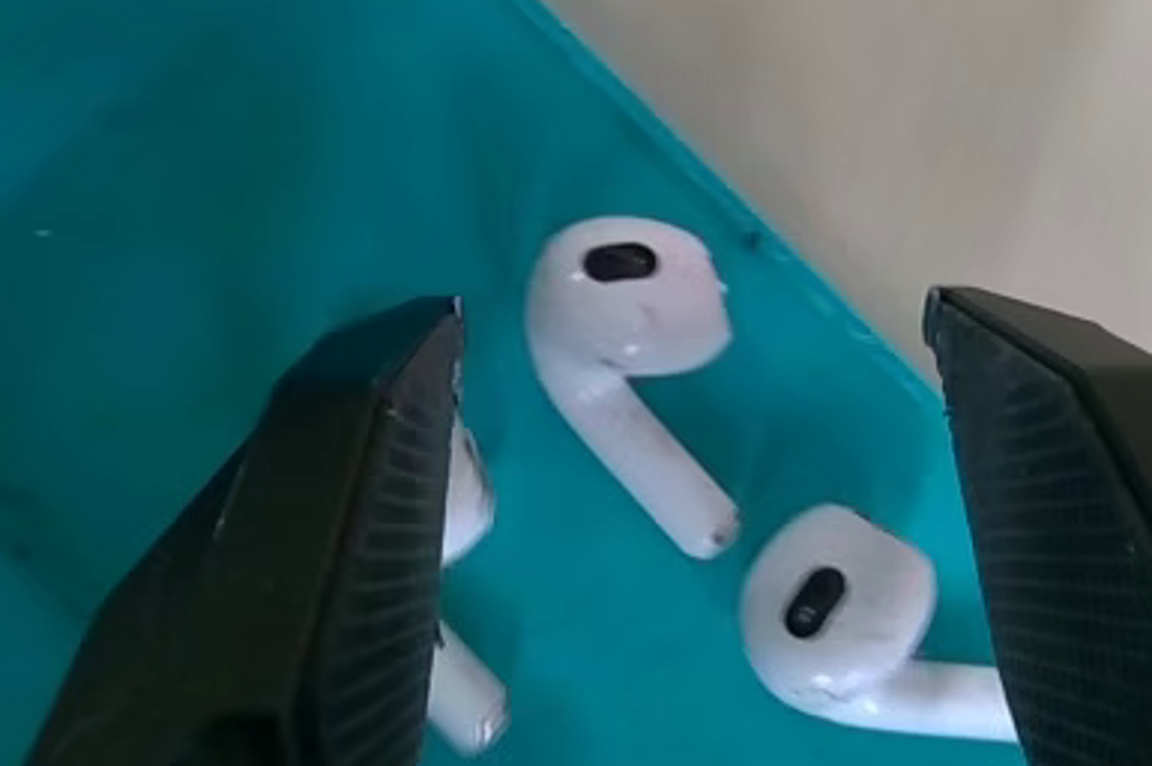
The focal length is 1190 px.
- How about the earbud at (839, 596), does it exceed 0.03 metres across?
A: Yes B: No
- B: No
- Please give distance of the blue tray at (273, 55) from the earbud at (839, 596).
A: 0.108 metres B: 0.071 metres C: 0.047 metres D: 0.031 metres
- B: 0.071 metres
